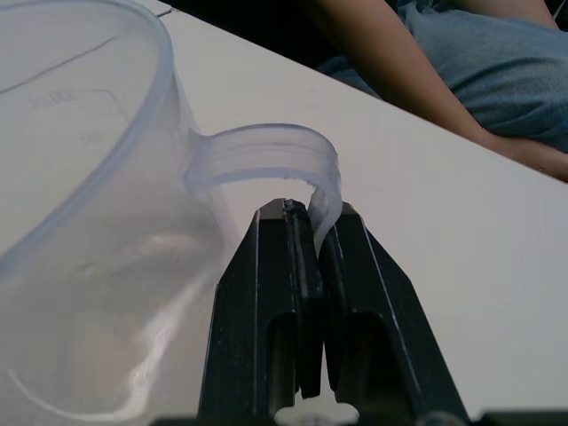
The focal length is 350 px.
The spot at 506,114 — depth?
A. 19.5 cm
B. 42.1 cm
B
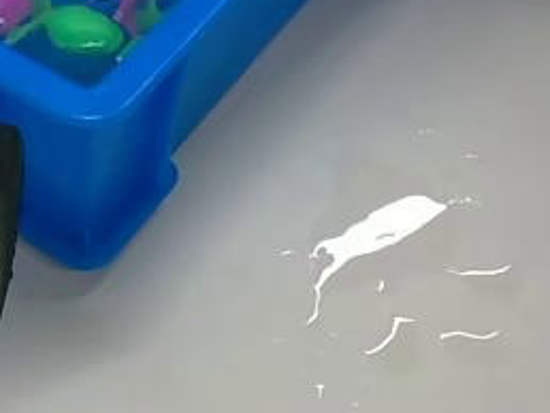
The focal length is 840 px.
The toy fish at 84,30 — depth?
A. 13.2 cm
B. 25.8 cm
B
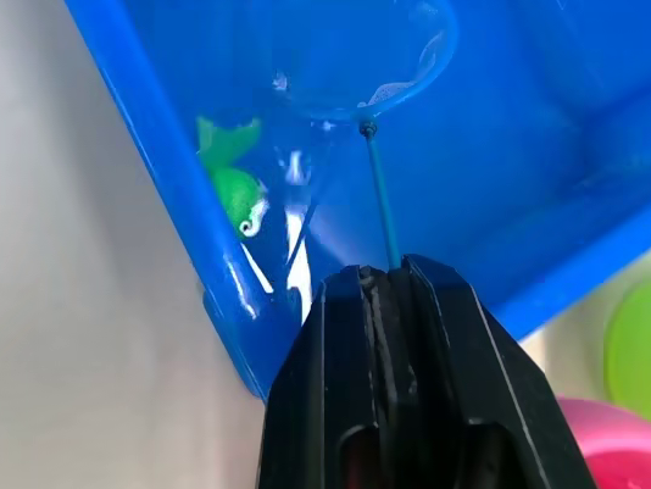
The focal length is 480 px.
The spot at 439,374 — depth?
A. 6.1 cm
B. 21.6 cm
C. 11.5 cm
A
